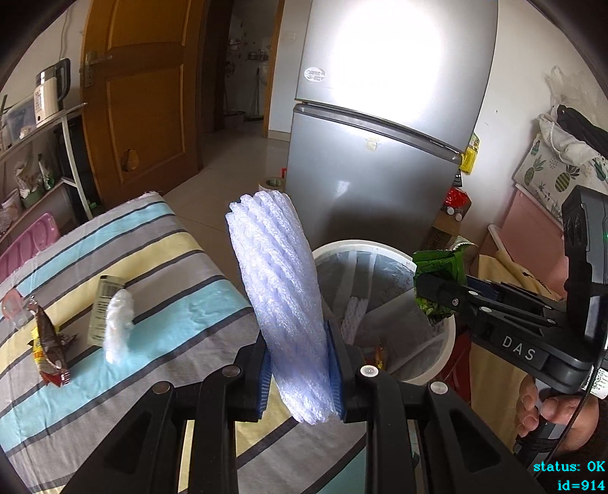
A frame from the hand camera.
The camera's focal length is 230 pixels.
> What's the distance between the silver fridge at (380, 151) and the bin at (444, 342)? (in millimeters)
483 mm
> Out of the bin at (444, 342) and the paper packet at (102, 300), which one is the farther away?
the bin
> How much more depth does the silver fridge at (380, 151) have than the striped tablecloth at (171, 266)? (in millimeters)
298 mm
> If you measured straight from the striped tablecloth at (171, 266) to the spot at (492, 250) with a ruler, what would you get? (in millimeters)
1300 mm
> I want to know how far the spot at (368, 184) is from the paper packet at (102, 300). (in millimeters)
640 mm
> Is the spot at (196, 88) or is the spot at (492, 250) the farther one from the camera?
the spot at (196, 88)
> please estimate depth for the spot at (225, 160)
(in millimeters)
1699 mm
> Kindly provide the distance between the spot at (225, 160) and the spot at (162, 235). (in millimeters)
1707 mm
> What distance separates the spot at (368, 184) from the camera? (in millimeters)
607 mm
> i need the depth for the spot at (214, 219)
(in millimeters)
1127 mm
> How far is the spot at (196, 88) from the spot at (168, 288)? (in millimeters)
1510 mm
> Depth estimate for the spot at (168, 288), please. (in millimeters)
213 mm
